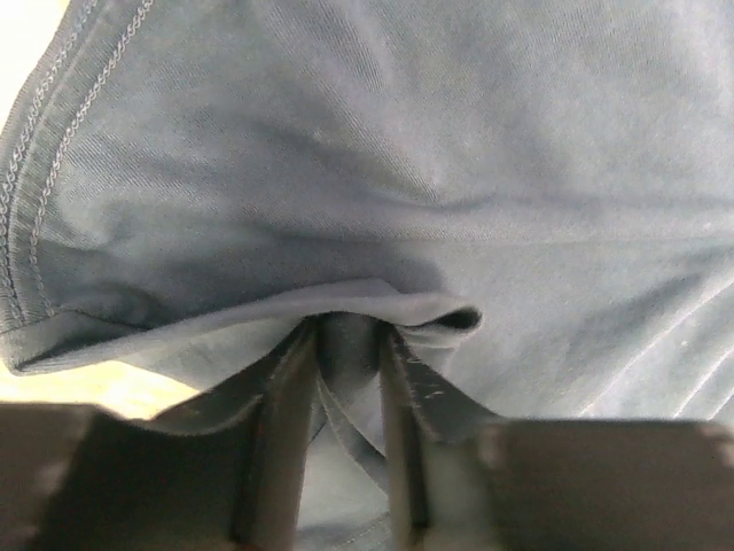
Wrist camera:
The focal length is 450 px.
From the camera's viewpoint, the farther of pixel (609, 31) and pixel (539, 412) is pixel (539, 412).
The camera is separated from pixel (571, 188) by 151 mm.
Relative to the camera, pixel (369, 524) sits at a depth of 198 mm.
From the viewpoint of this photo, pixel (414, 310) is 139 mm away.
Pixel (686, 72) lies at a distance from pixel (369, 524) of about 208 mm.
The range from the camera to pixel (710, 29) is 134 mm.
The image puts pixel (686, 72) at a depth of 139 mm.
